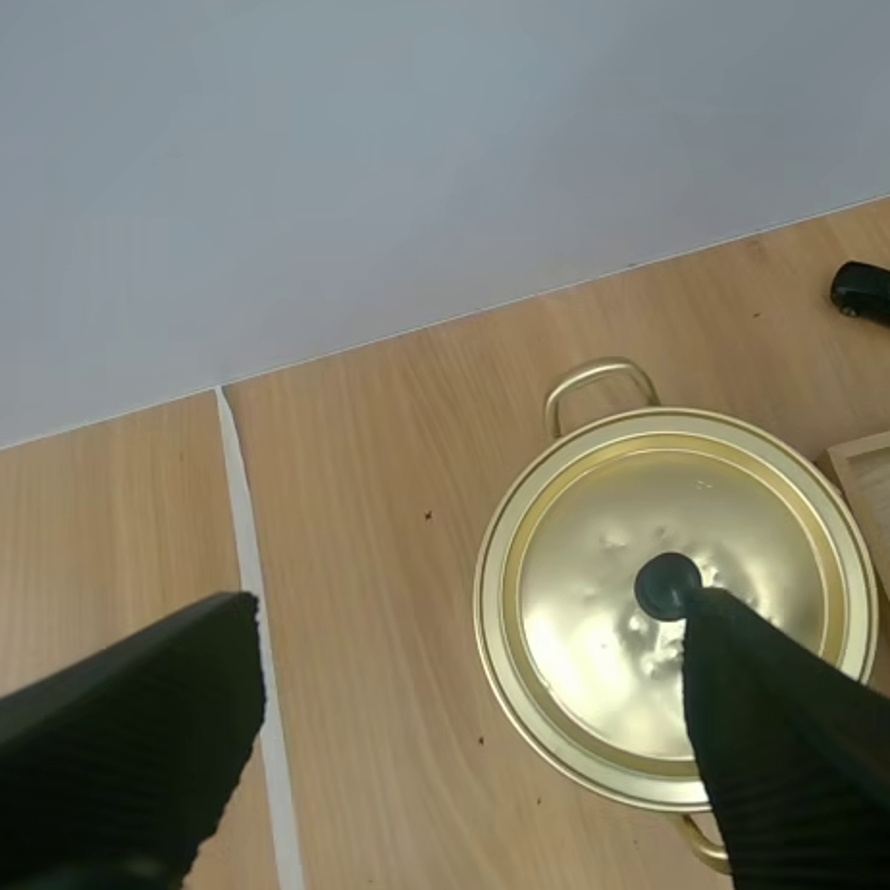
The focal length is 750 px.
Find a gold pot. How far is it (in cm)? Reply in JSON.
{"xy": [655, 480], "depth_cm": 34.5}
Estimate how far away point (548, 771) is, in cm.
37.0
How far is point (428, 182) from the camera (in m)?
0.353
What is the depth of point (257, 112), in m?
0.291
